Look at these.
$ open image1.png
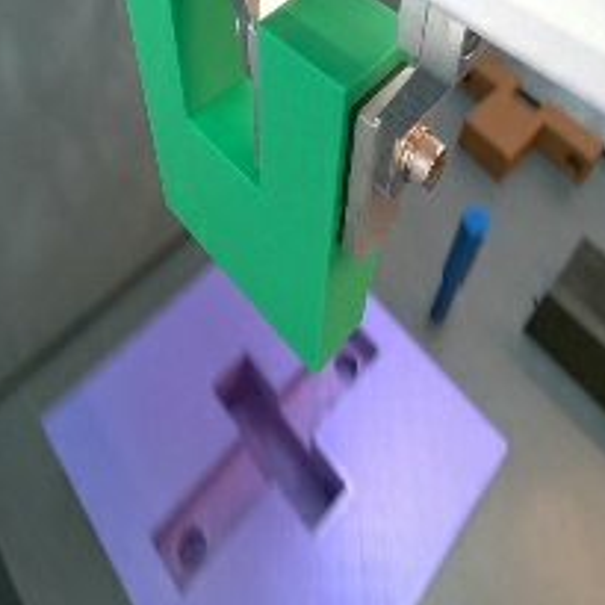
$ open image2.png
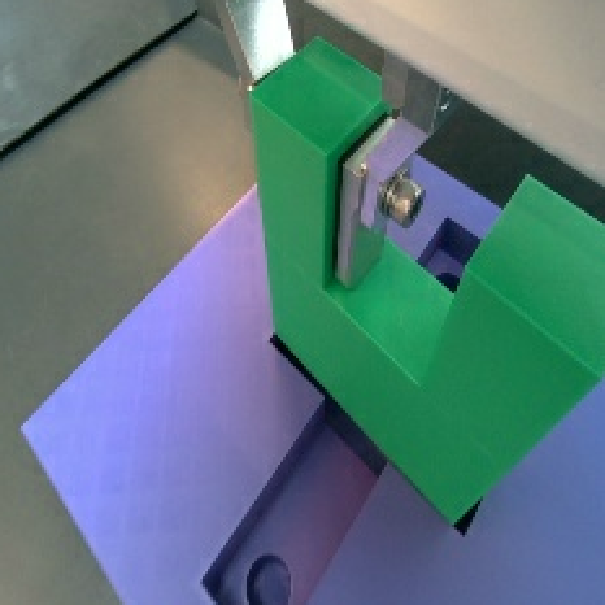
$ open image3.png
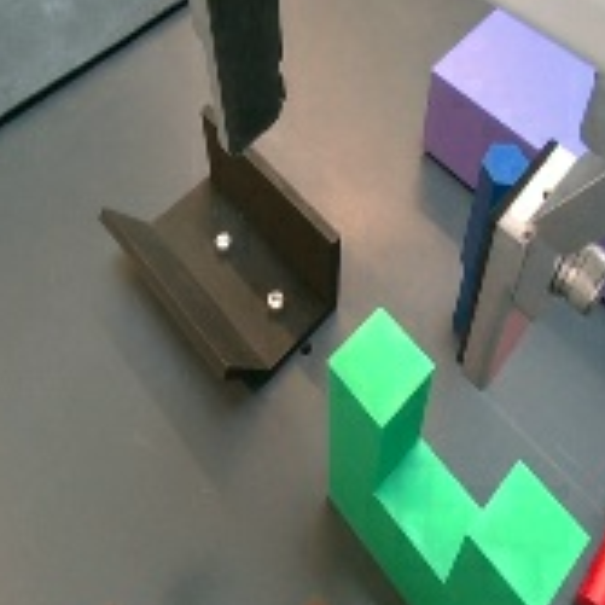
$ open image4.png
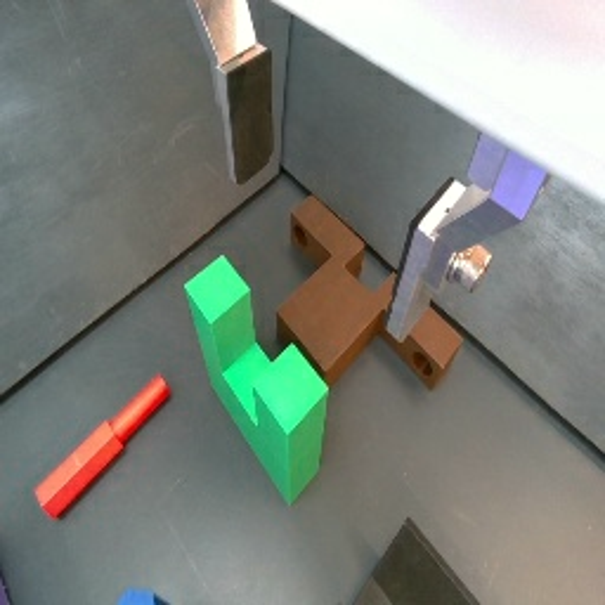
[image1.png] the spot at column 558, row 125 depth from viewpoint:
51 centimeters
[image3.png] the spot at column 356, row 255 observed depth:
37 centimeters
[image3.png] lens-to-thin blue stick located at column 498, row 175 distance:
26 centimeters
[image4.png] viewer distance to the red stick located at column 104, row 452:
27 centimeters
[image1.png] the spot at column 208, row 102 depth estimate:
18 centimeters
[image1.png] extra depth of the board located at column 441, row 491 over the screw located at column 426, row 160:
19 centimeters
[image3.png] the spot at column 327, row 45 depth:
48 centimeters
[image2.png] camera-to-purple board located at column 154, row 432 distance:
18 centimeters
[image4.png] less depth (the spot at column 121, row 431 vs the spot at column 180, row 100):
the spot at column 121, row 431
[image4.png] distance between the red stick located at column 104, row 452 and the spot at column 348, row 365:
20 centimeters
